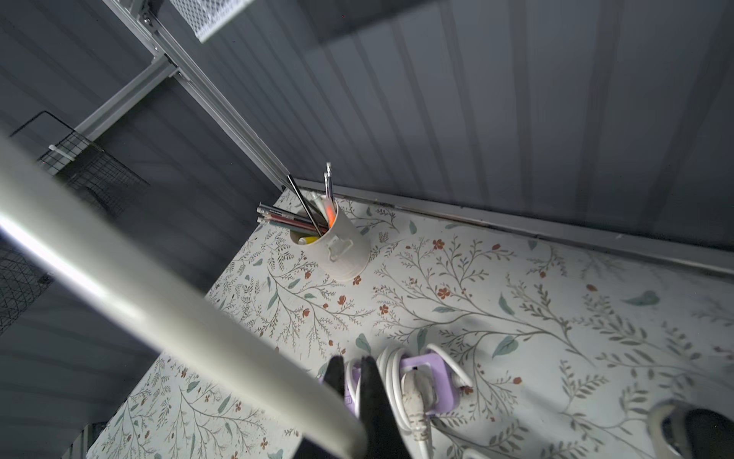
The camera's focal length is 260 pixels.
1. Looking at this photo, would you say the pen cup seen at (338,250) is nearer to the camera than point (606,408)?
No.
2. How far is the pen cup seen at (338,250) to point (120,137) (cm)?
About 53.9 centimeters.
3. Would you say point (462,178) lies more than 50 centimeters from where the camera is?
No.
4. Can you tell how far point (185,420) is from the camera (cm)?
About 45.8 centimeters.
